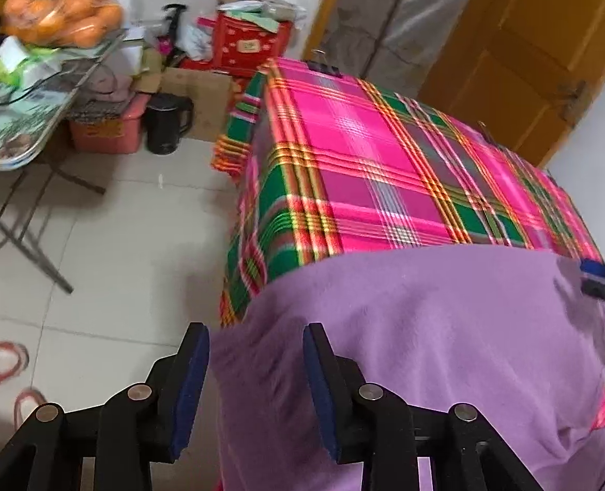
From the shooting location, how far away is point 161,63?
104.8cm

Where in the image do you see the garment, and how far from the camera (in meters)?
[442,333], 0.165 meters

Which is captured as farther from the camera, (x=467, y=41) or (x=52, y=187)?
(x=467, y=41)

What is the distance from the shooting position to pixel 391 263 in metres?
0.183

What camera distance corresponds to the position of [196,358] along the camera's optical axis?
0.093 m

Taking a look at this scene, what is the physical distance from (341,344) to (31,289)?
965 mm

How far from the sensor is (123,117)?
93.4cm

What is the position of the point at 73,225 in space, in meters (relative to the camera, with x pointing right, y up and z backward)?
(-0.744, 0.068, -0.849)

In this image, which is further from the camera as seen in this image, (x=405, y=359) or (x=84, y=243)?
(x=84, y=243)

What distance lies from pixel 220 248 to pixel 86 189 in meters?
0.552

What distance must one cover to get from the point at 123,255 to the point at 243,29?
893 mm

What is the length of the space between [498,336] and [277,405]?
0.169 meters

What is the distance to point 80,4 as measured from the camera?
416 millimetres

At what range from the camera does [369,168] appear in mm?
267

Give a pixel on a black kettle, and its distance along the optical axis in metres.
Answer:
(165,122), 1.063 metres

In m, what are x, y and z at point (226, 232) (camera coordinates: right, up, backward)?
(-0.253, 0.045, -1.049)

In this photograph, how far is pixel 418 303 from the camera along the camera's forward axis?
0.170 m

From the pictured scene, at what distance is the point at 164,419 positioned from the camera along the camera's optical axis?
0.210 ft

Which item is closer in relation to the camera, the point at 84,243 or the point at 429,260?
the point at 429,260
